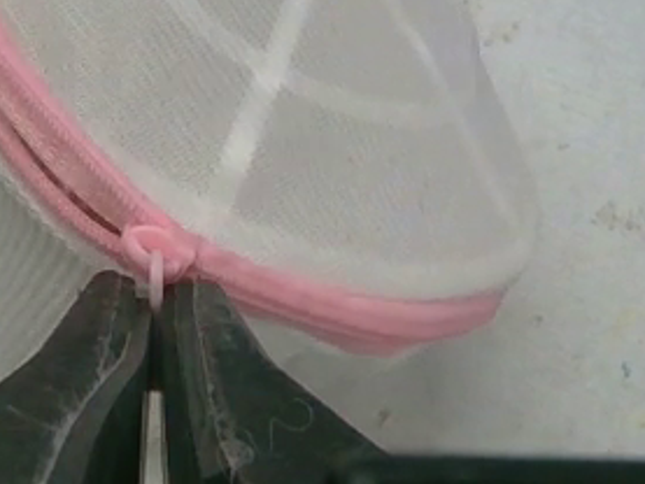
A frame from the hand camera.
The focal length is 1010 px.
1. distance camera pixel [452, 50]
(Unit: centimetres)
roughly 20.8 cm
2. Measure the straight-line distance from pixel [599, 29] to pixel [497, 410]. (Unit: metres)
roughly 0.149 m
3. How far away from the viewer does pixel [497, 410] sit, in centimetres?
roughly 31.7 cm
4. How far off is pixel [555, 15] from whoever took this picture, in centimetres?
roughly 38.0 cm
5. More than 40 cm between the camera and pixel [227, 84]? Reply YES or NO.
NO
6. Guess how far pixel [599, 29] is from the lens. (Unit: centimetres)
roughly 37.7 cm
